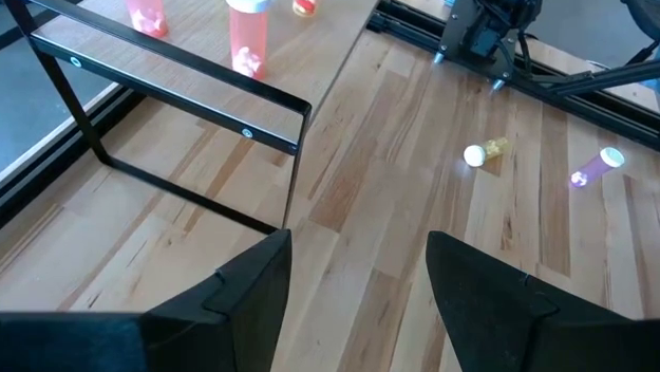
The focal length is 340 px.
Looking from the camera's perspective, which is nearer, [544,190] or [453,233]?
[453,233]

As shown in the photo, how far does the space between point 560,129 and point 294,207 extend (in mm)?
442

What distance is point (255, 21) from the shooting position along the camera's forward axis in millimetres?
213

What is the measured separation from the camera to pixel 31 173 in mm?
315

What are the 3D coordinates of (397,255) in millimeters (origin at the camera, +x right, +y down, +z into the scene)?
(72, 73, 361)

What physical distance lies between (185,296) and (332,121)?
394 millimetres

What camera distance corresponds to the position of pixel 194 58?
0.663 ft

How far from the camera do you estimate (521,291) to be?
0.07 metres

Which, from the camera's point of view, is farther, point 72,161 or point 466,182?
point 466,182

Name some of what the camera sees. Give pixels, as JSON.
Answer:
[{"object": "shelf", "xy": [207, 79]}]

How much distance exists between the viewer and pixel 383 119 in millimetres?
462

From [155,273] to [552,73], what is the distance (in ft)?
2.15

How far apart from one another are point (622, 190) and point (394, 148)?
0.34 m

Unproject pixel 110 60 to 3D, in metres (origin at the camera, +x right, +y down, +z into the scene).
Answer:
(-0.149, -0.085, 0.232)

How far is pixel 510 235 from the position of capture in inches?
15.82

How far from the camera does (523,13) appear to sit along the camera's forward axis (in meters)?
0.47

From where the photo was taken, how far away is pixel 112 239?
0.31 m

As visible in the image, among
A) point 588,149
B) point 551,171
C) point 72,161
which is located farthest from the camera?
point 588,149
